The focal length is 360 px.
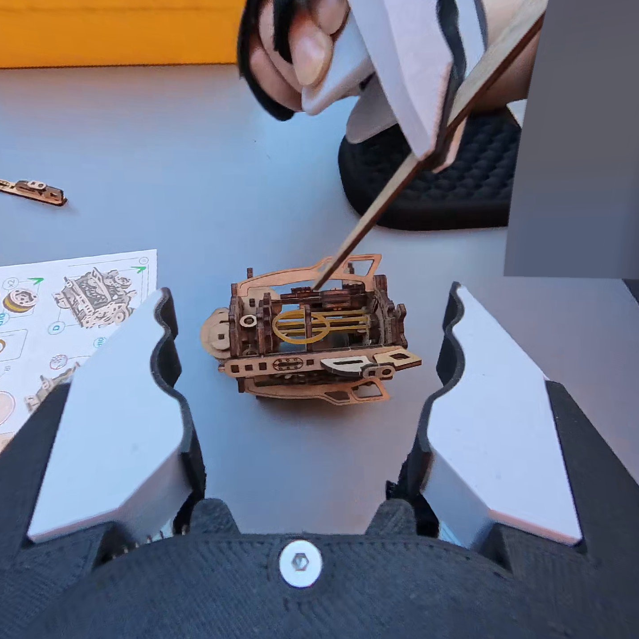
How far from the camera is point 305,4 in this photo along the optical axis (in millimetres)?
134

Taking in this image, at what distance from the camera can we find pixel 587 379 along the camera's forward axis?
24.0 cm

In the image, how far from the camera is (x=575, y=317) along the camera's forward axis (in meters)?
0.263

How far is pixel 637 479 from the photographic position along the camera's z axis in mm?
212

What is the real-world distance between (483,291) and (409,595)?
0.826ft

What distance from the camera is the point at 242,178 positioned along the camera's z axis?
11.98 inches

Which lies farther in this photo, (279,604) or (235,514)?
(235,514)

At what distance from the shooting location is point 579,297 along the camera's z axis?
0.271m

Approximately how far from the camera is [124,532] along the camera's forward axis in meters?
0.061

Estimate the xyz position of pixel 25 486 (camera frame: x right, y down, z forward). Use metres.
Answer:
(-0.053, 0.030, 0.063)

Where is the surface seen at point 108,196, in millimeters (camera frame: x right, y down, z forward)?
(-171, -100, 283)

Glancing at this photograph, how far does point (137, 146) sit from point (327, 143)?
0.171 metres

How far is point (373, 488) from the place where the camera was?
0.199m

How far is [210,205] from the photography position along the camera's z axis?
28.7 cm

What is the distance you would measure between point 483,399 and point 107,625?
0.076 metres

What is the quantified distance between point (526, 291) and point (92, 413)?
28.3 cm

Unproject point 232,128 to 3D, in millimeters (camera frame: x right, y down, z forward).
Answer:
(-84, -182, 335)

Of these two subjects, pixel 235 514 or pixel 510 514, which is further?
pixel 235 514

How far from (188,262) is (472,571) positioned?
25.1 centimetres

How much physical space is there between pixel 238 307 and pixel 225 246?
110 mm
